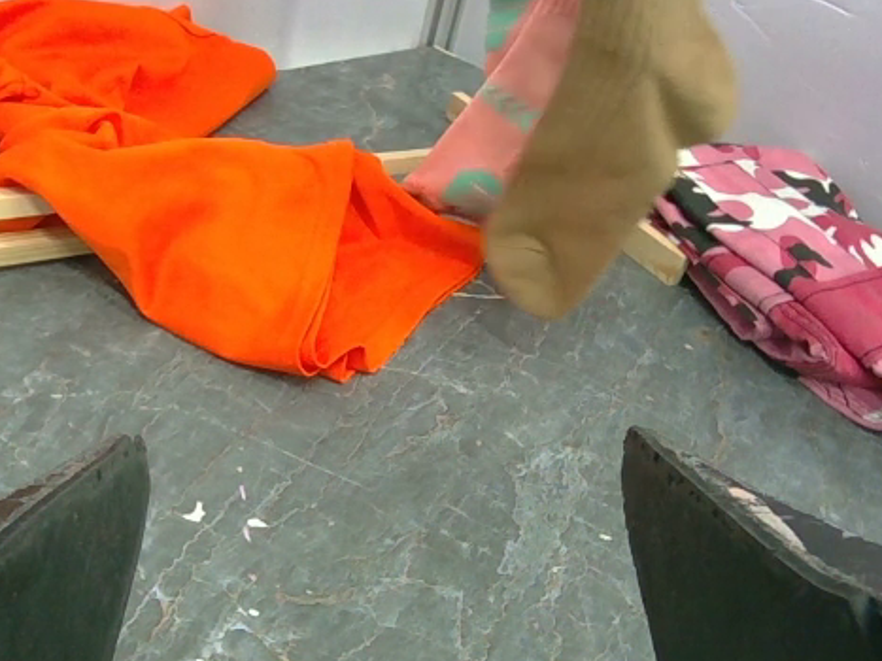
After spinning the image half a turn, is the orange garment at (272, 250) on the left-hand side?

No.

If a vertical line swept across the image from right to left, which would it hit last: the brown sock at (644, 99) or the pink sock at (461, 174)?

The pink sock.

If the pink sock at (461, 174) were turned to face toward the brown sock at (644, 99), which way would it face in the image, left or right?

Right.

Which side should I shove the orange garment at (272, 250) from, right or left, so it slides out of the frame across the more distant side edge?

Left.

